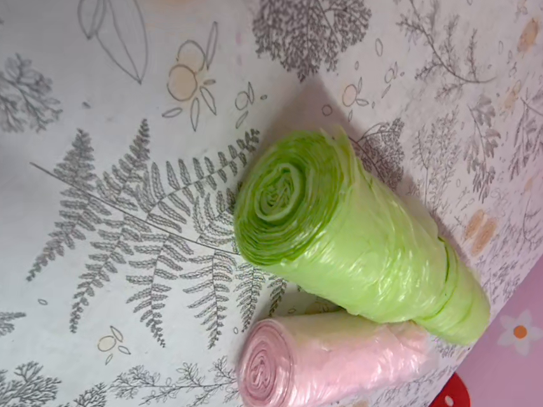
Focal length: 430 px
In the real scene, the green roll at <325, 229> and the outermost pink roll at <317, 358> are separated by 9.1cm, point to point.
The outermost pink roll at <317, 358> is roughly 4.9cm across.
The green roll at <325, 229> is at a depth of 15.4cm.
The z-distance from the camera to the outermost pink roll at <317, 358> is 22.4cm.
